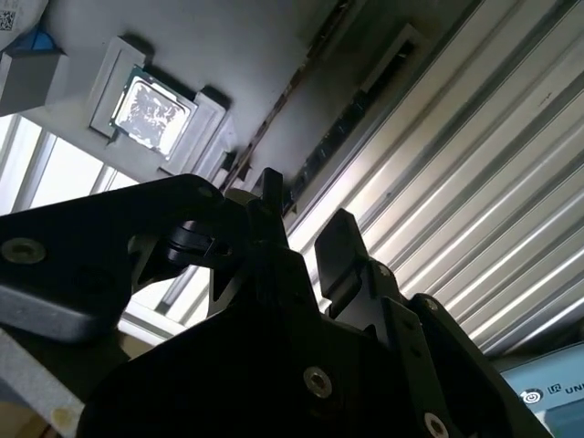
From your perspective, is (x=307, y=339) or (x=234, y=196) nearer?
(x=307, y=339)

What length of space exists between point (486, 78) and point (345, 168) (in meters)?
0.094

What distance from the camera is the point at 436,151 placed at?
22.2 cm

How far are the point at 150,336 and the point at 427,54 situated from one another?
0.931 feet

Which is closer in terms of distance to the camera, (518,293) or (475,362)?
(475,362)

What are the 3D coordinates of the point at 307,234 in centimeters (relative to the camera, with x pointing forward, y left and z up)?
(25.0, -1.1, -1.1)

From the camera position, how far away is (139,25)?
0.598 ft

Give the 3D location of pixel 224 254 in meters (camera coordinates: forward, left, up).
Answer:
(0.105, 0.019, -0.010)

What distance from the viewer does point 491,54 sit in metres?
0.196

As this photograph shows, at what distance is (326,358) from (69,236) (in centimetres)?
5.6

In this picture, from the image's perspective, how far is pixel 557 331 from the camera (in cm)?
29.0

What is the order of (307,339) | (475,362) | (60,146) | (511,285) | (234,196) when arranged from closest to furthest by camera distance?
(307,339) < (475,362) < (234,196) < (60,146) < (511,285)

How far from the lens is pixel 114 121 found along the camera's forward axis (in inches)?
7.74

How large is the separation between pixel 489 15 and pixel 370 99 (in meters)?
0.078

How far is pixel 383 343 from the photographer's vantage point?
8.6cm

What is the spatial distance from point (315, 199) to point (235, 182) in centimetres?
5.5

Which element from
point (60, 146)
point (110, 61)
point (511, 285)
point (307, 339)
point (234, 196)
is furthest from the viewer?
point (511, 285)

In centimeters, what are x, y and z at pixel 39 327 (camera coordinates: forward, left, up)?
(6.1, 4.3, -1.8)

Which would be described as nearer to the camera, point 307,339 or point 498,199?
point 307,339

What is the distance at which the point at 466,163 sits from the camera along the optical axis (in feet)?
0.739

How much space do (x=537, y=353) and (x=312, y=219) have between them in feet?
0.761

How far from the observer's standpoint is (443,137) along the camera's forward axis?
0.218 metres

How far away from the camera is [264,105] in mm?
200
